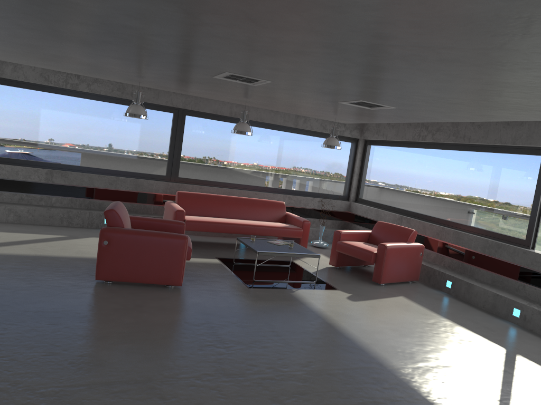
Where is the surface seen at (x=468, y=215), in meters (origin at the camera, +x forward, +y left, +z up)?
(8.01, -3.38, -0.22)

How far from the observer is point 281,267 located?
25.3ft

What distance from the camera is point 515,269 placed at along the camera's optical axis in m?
6.88

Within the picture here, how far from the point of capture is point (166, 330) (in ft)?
14.7

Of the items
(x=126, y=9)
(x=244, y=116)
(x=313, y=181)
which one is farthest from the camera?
(x=313, y=181)

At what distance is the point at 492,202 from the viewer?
7.58 meters

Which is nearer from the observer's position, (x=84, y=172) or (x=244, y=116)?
(x=244, y=116)

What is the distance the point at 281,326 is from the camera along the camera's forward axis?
501 centimetres

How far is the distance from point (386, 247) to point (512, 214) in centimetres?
200

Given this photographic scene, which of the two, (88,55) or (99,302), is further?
(88,55)

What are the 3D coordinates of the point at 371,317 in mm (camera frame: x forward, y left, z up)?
(5740, -1233, -1414)

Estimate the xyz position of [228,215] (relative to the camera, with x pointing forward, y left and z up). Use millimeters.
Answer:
(9007, 807, -259)

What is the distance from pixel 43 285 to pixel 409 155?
7.16 m

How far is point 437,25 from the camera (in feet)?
8.55

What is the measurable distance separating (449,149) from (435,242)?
171 cm

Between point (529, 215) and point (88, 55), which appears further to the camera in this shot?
point (529, 215)

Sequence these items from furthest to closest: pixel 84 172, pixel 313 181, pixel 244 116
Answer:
1. pixel 313 181
2. pixel 84 172
3. pixel 244 116

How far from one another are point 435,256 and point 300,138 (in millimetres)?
3915

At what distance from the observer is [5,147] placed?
27.4 ft

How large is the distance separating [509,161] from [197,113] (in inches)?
227

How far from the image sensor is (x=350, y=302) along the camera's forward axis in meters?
6.24

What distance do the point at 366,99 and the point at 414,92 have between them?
3.56ft

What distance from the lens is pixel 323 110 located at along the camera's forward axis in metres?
7.73
